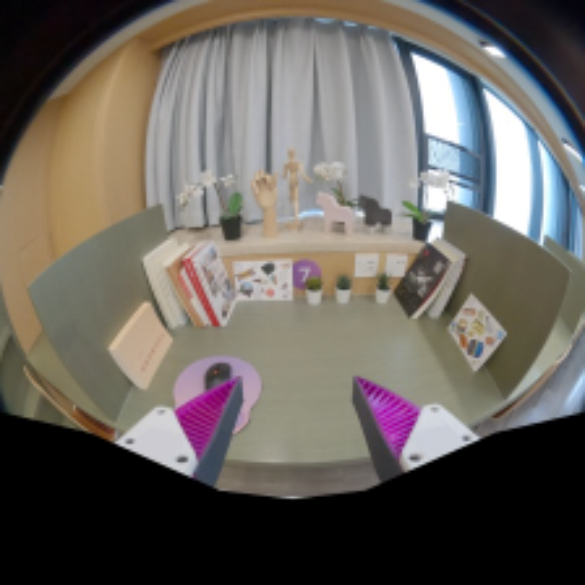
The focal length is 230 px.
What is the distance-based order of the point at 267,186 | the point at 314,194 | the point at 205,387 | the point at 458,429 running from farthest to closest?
1. the point at 314,194
2. the point at 267,186
3. the point at 205,387
4. the point at 458,429

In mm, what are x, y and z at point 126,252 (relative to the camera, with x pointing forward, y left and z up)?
(503, 462, 111)

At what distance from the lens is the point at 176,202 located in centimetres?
100.2

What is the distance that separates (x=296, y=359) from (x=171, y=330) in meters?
0.448

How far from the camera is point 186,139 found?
2.604 feet

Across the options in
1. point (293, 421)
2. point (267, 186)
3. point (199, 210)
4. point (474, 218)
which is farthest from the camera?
point (199, 210)

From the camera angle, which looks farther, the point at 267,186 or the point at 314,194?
the point at 314,194

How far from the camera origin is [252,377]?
53.4 centimetres

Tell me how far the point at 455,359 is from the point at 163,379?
837 millimetres

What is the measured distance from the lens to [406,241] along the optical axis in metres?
0.769

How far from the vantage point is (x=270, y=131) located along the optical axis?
0.885 metres

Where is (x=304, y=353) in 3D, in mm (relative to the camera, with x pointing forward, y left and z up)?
(609, -31, -169)

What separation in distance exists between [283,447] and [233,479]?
32.87 inches

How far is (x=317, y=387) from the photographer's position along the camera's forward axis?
508 millimetres

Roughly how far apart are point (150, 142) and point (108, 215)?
43.3 cm

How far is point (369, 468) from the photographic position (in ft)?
2.789

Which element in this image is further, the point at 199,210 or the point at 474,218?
the point at 199,210

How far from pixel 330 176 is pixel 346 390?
73.0 cm

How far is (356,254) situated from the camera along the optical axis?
0.779 meters

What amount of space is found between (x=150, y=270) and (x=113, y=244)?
0.562 feet

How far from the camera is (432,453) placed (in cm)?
5.7

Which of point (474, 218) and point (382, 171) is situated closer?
point (474, 218)

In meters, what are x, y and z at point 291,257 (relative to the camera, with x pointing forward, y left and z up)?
(0.792, 0.006, 0.120)
